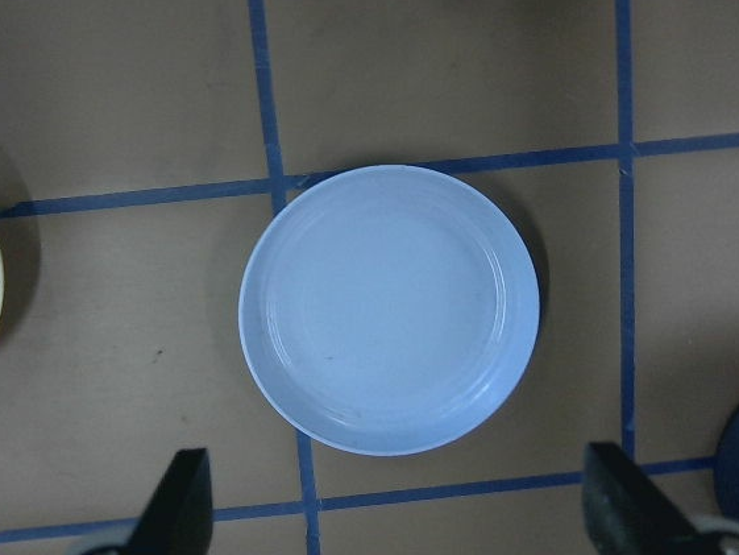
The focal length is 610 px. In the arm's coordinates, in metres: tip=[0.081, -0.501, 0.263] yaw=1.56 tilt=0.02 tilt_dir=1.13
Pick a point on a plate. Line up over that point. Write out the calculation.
Plate: at (390, 288)
Spot straight below the gripper: (359, 283)
Error right in the picture ≈ 0.021 m
Error up in the picture ≈ -0.004 m
Picture right, in the arm's axes = (cos(yaw), sin(yaw)) = (cos(1.56), sin(1.56)) = (0.011, 1.000)
Picture up, in the arm's axes = (-sin(yaw), cos(yaw)) = (-1.000, 0.011)
Move = error right × picture right + error up × picture up = 0.021 × (0.011, 1.000) + (-0.004) × (-1.000, 0.011) = (0.004, 0.021) m
Goal = tip + move = (0.081, -0.501) + (0.004, 0.021) = (0.085, -0.480) m
Distance to move = √(0.004² + 0.021²) = 0.021 m
Lined up already (within 0.02 m)? 0.021 ≥ 0.02, so no
